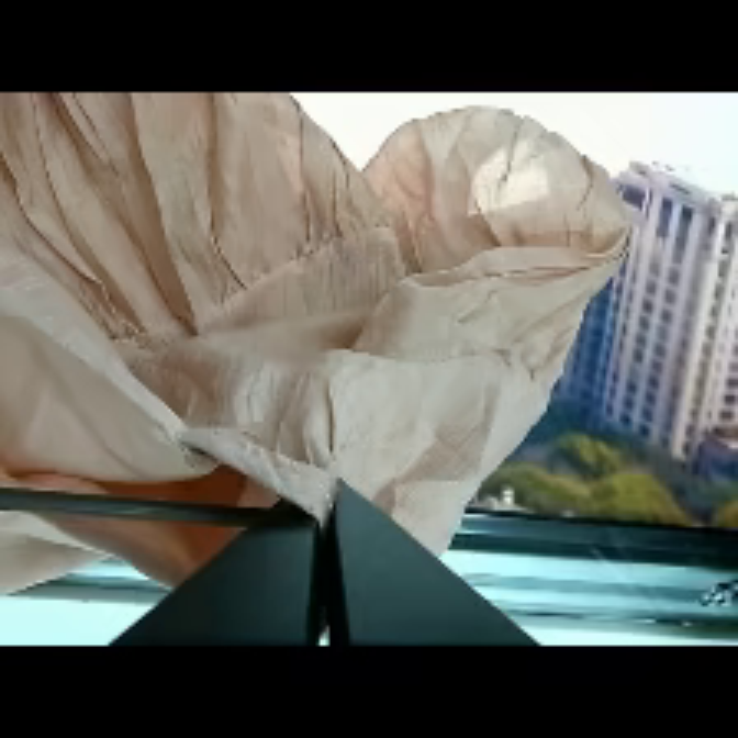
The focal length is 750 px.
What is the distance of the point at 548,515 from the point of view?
478 mm

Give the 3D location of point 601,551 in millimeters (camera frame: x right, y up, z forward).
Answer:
(180, -92, 484)

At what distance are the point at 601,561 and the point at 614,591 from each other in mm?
23

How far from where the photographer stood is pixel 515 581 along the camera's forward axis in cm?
48.4

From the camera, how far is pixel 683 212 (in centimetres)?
47.1

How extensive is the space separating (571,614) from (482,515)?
9.3 centimetres

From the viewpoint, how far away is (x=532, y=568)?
0.48 metres

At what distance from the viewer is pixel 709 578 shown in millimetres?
493

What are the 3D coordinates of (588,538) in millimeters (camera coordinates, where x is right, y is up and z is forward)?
(171, -83, 482)

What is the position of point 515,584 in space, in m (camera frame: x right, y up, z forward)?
(0.125, -0.113, 0.484)

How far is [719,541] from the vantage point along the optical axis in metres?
0.49

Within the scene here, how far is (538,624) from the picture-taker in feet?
1.61

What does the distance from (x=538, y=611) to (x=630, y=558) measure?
6.8 cm

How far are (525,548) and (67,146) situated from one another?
369mm

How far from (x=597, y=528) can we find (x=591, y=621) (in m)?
0.06

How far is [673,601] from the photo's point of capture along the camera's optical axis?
1.623 feet

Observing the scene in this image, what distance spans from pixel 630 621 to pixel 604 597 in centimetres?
2.5

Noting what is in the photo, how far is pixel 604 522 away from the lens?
1.579 feet
